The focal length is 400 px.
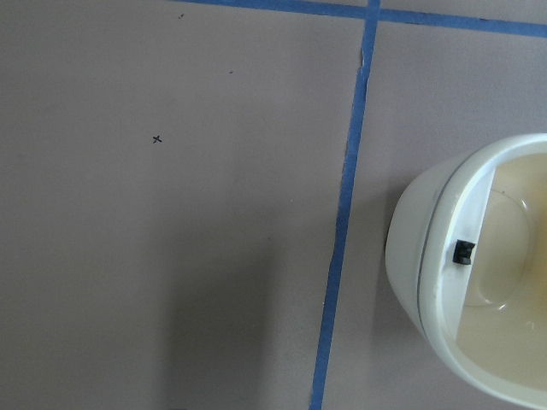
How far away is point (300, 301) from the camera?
1.102 feet

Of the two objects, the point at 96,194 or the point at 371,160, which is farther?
the point at 96,194

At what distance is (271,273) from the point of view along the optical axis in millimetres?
338

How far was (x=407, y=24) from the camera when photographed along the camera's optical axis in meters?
0.325

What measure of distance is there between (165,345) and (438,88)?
0.319 m

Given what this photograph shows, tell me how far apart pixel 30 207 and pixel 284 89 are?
9.85 inches

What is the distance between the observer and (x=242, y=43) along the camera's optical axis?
0.337 metres

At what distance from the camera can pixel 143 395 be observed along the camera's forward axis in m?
0.350

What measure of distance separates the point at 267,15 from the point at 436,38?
14.1cm

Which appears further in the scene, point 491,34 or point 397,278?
point 491,34

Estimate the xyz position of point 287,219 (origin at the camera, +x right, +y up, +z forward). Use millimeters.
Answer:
(11, -14, 336)

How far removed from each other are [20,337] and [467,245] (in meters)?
0.379

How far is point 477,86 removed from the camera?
320 millimetres

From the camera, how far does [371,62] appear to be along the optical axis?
1.074ft

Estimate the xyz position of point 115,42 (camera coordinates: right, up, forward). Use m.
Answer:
(-0.139, 0.142, 0.346)

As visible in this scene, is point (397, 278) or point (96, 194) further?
point (96, 194)

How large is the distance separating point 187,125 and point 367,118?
0.153 meters

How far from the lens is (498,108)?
0.319 m

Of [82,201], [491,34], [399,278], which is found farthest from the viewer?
[82,201]

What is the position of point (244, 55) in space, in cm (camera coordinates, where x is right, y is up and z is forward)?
(-2.5, 12.7, 33.6)

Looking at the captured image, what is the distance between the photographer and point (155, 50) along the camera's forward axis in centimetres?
34.3

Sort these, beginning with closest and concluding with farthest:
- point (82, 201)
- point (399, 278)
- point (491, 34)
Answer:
point (399, 278), point (491, 34), point (82, 201)

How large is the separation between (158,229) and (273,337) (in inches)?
5.38
